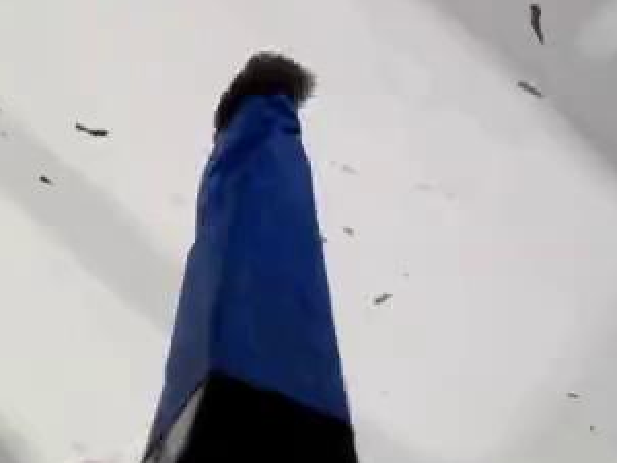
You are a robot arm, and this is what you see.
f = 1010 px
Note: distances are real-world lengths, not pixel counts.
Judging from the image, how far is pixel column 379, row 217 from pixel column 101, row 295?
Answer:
102 millimetres
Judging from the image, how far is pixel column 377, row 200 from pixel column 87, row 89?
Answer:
80 millimetres
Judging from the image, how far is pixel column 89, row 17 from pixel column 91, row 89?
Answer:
22 millimetres
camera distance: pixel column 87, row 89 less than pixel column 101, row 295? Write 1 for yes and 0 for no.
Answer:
1
